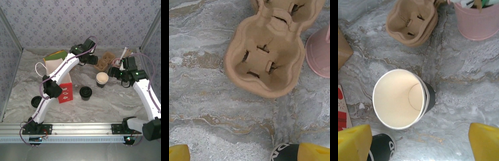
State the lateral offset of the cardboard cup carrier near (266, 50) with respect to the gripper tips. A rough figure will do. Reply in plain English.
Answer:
Just about 4 centimeters to the right.
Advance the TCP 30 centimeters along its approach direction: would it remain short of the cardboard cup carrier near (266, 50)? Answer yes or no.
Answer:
No
